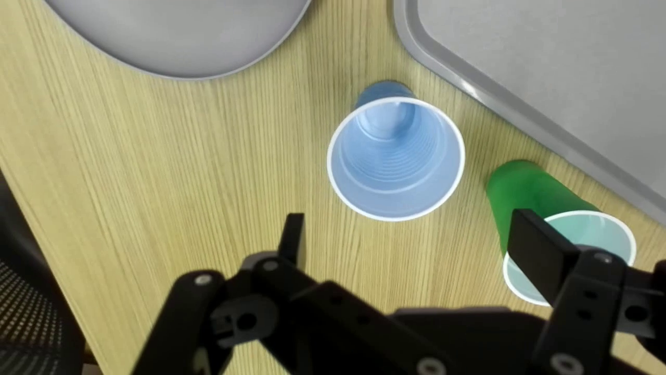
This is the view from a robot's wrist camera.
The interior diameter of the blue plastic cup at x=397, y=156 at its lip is 0.08 m.
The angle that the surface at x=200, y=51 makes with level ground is 11 deg.
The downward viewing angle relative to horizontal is 60 deg.
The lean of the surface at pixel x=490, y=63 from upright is 90 deg.
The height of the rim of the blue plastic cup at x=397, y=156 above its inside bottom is 0.12 m.
